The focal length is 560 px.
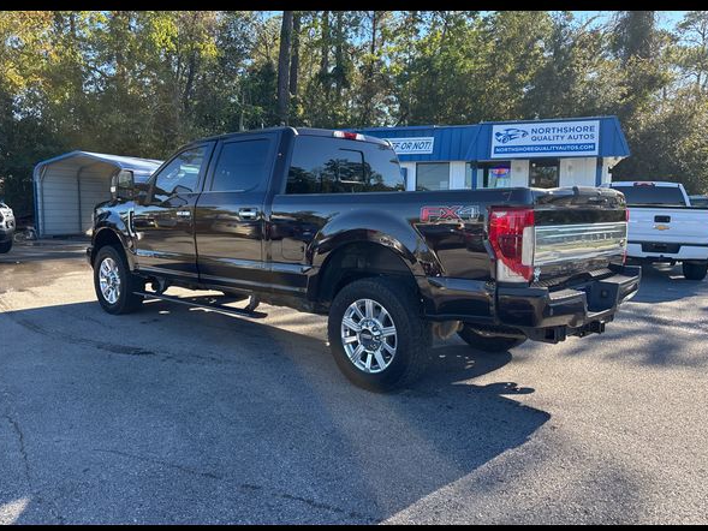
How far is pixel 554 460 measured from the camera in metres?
3.36

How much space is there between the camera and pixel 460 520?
2.71 meters

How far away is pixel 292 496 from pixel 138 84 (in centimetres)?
2429

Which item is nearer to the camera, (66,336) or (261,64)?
(66,336)

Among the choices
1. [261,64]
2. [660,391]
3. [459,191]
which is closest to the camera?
[459,191]

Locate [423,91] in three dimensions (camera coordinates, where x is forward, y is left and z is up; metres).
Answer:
(26.74, -3.31, 8.25)

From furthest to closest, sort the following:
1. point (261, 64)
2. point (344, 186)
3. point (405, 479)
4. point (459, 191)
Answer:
point (261, 64)
point (344, 186)
point (459, 191)
point (405, 479)

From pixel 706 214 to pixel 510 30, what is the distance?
20.3m

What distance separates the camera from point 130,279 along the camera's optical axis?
7.02 metres

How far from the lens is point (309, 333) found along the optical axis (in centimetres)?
655

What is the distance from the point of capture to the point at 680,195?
11700 millimetres

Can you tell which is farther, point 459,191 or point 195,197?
point 195,197

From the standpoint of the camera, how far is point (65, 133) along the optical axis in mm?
23459

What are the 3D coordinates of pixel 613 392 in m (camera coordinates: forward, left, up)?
(4.59, -2.12, -1.03)

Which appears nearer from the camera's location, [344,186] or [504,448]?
[504,448]

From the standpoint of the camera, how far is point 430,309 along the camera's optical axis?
4.14 m

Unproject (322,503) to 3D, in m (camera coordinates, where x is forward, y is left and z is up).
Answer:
(2.84, 0.16, -1.21)

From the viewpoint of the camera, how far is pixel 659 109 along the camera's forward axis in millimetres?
26547

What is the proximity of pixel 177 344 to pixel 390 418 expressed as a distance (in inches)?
112

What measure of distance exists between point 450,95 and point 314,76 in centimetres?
740

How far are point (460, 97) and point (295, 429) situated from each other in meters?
24.9

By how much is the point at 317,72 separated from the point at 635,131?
16003 millimetres

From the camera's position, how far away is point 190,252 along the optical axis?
608 cm
